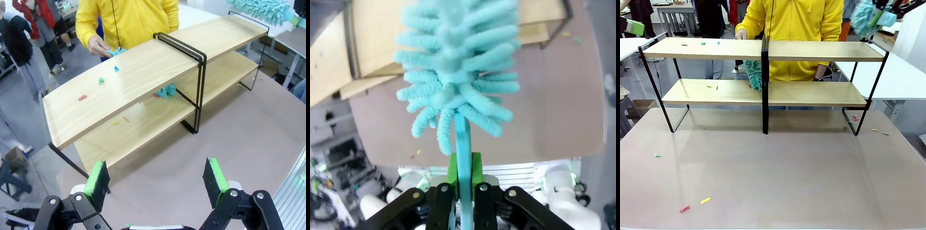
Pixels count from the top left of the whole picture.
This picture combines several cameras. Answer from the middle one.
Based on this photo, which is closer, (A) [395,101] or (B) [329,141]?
(A) [395,101]

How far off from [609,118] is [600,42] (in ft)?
2.045

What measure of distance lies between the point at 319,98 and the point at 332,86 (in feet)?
0.392

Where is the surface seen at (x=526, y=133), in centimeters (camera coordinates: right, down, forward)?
(22.4, 5.2, 58.5)

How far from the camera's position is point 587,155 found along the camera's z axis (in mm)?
523

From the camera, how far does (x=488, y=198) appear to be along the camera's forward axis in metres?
0.092

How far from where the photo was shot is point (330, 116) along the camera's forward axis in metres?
2.321

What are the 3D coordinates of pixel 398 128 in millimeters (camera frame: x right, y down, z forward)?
(-297, 46, 769)

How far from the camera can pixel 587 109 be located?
0.487 meters

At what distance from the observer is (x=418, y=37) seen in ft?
0.318

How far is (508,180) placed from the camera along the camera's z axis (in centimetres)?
81.7

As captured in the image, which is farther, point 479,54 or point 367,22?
point 367,22

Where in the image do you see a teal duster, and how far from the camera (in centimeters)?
(457, 62), 9.4 centimeters

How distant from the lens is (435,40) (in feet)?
0.311

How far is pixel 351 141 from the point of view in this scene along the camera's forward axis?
1977 millimetres

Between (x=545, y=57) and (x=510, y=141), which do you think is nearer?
(x=545, y=57)

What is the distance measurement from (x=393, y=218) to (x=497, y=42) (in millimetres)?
115

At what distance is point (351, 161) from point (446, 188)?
8.134 ft
